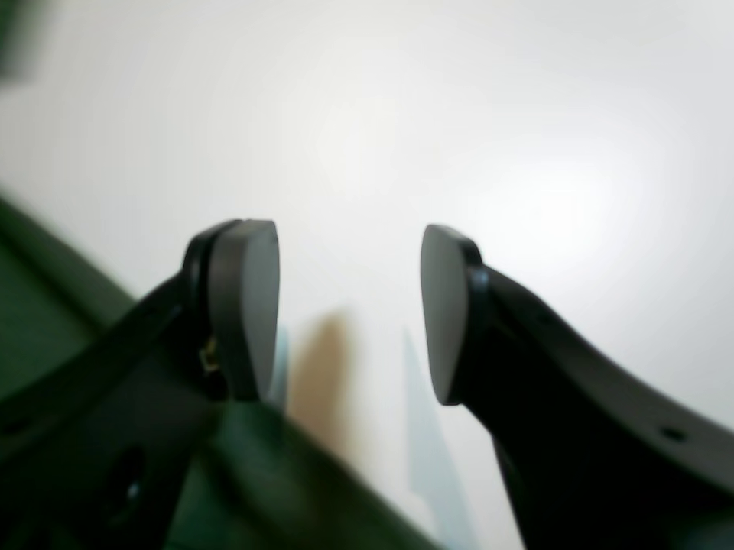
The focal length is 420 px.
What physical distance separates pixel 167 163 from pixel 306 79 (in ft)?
0.207

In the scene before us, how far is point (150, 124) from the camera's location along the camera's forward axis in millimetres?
156

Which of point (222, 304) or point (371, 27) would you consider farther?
point (371, 27)

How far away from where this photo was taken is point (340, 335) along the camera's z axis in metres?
0.151

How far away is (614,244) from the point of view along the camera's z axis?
0.166 metres

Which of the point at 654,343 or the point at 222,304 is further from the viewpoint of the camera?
the point at 654,343

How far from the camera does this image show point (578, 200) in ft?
0.549

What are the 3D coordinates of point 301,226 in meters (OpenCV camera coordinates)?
(-0.024, -0.018, 0.154)

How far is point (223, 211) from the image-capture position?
15.2cm

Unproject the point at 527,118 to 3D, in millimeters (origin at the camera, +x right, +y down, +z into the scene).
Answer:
(64, -63, 172)

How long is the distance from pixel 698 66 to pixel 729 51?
1.8 centimetres

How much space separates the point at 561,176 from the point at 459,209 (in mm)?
44

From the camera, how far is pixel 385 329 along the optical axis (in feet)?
0.500

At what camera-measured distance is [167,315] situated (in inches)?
3.01

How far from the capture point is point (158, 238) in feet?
0.489

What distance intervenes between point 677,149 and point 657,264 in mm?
51

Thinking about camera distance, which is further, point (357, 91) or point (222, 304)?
point (357, 91)

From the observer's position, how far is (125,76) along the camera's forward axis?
6.29 inches

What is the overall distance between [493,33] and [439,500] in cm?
18.6

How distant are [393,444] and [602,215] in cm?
11.8

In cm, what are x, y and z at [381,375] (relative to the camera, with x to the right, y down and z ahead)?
(0.5, 3.6, 15.0)
